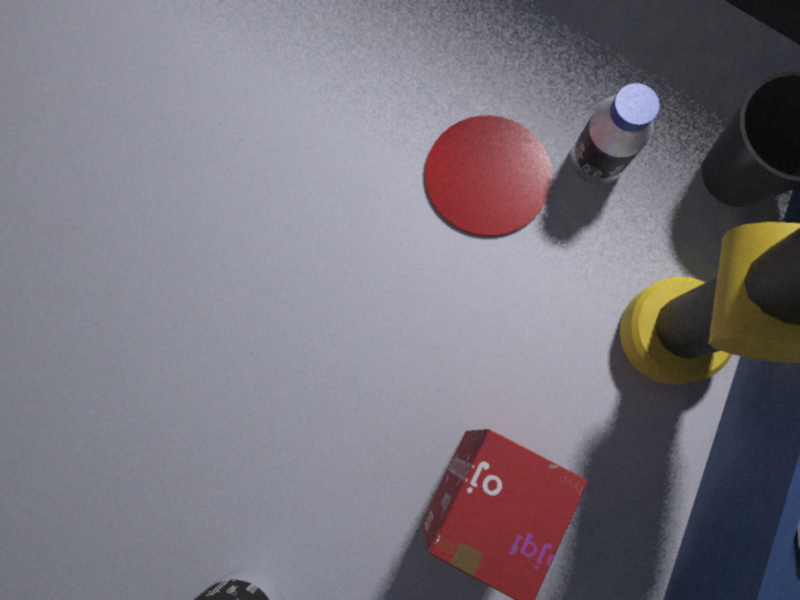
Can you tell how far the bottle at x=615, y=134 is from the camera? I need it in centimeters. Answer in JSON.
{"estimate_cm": 49.6}
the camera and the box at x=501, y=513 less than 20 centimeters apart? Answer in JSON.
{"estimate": false}
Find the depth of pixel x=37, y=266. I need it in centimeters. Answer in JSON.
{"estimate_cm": 55.7}
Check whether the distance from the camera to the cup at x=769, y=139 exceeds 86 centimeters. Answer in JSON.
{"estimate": false}
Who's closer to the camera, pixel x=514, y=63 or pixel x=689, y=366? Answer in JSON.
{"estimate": "pixel x=689, y=366"}
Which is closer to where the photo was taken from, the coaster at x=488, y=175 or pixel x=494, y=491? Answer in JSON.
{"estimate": "pixel x=494, y=491"}
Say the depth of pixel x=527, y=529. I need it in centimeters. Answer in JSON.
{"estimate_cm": 38.8}
